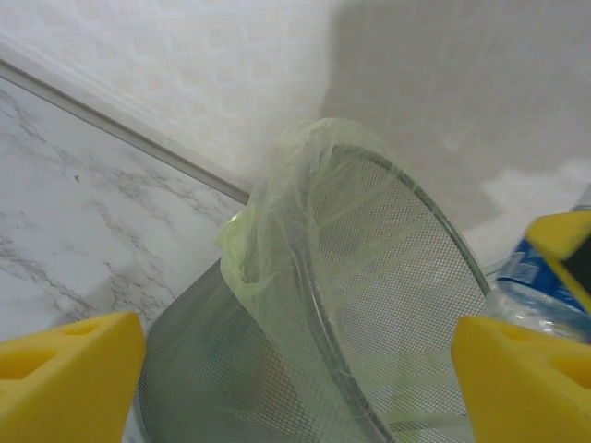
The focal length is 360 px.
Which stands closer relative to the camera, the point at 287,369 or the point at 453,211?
the point at 287,369

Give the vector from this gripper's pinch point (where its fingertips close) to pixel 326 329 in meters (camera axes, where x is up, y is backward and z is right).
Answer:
(-0.021, -0.073, 0.014)

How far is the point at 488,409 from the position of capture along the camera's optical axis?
7.8cm

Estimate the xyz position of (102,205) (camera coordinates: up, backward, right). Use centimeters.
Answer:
(1.8, -43.2, -23.0)

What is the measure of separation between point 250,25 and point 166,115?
0.594 ft

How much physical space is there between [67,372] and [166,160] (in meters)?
0.506

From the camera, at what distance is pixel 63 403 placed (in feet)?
0.214

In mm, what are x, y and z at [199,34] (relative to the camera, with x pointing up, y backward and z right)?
(218, -422, -111)

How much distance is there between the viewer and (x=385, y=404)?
373 millimetres

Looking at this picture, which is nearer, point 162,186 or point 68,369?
point 68,369

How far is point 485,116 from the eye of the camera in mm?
507

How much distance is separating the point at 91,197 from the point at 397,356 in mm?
396

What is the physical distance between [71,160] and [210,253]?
20.6 centimetres

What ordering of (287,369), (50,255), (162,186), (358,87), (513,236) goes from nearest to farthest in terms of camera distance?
(287,369), (50,255), (358,87), (162,186), (513,236)

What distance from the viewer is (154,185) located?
19.59 inches

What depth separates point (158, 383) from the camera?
31.5 cm

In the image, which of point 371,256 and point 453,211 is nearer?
point 371,256

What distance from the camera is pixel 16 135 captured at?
0.403m

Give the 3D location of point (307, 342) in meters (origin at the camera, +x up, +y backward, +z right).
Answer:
(-0.059, -0.174, 0.006)

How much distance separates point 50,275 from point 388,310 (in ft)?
1.172

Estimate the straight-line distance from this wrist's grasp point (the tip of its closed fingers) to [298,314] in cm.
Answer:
8.3

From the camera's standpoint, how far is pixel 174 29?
41.7 cm

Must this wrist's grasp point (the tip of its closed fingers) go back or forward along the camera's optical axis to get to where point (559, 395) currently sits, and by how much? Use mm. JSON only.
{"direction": "back", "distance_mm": 37}

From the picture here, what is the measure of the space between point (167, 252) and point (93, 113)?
0.220 metres

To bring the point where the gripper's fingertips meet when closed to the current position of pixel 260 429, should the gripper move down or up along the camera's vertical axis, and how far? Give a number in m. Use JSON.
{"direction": "down", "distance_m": 0.097}

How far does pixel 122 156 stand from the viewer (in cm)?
48.5

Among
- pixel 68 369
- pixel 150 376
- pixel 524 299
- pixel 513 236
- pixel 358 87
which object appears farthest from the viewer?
pixel 513 236
